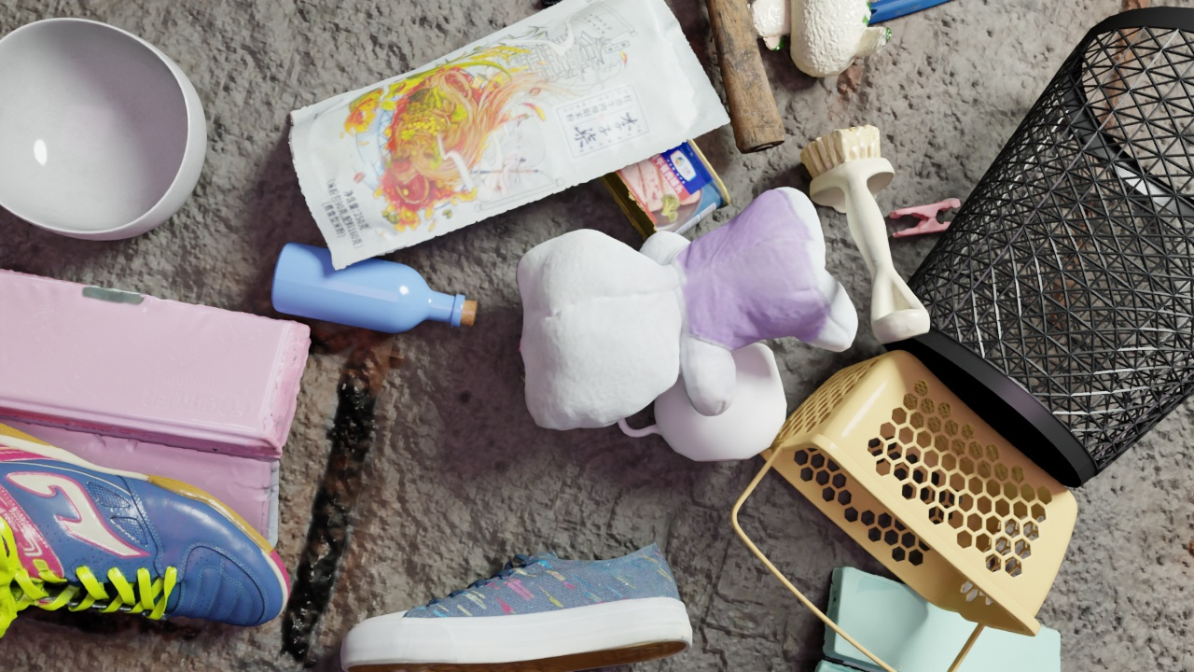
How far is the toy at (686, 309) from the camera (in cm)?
53.0
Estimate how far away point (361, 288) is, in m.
0.554
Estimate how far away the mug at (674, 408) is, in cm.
59.6
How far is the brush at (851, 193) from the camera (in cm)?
52.6
